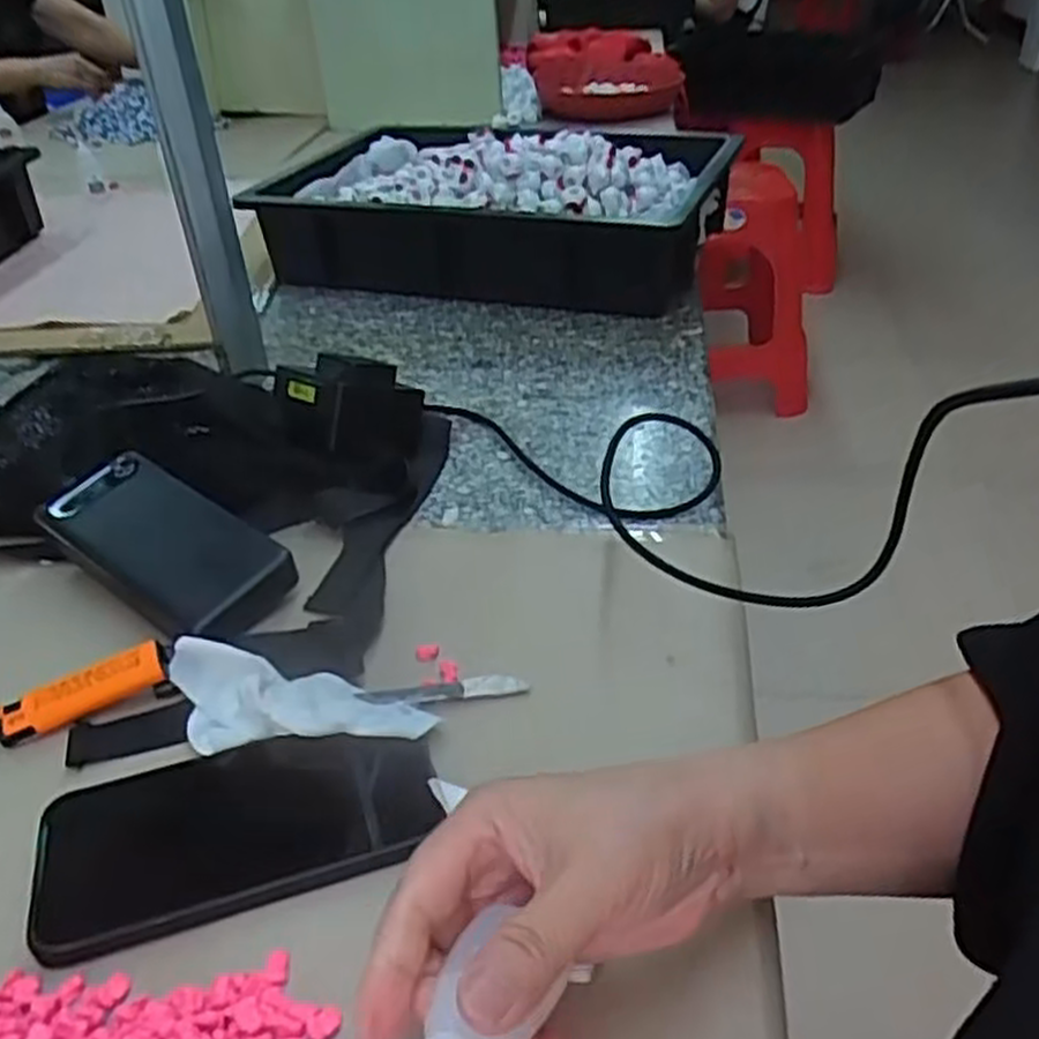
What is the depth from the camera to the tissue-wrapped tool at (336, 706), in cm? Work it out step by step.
Edges: (173, 647), (526, 692)
Actual size across the line of sight ≈ 16.8 cm
Apparent size = √((526 - 173)² + (692 - 647)²) = 356 px
Focal length ≈ 920 px
Distance = focal length · actual size / apparent size = 920 · 16.8 / 356 = 43.4 cm
